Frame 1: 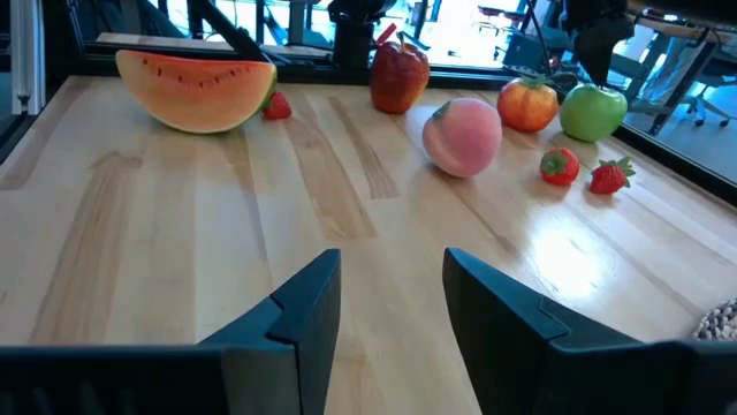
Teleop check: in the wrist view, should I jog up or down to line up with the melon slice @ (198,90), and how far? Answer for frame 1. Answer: up 3.4 cm
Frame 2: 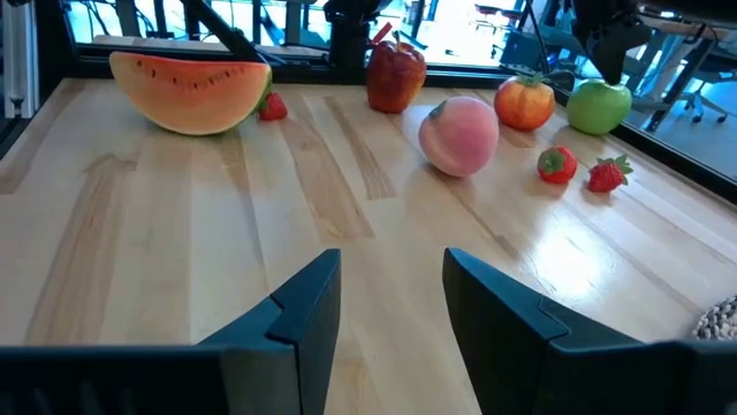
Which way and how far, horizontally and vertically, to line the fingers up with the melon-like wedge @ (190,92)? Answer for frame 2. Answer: left 17.7 cm / up 3.2 cm
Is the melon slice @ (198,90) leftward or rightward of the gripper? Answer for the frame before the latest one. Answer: left
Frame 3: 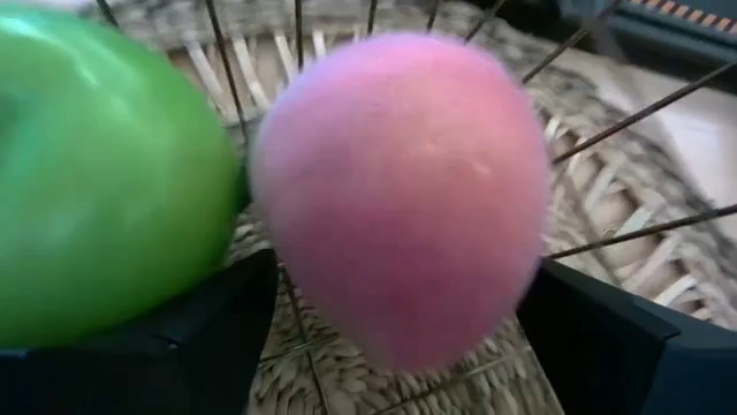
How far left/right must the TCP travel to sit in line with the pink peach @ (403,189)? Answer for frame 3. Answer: left 0.4 cm
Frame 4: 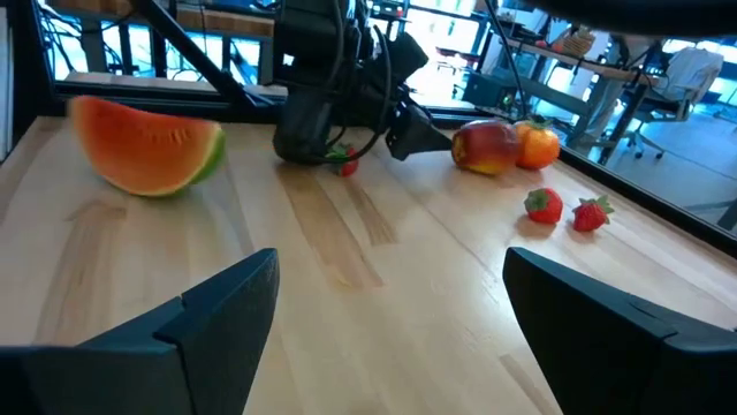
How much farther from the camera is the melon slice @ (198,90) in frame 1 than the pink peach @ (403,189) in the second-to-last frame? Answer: 29.0 cm
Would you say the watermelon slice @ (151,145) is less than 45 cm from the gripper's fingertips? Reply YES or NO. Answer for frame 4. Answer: YES
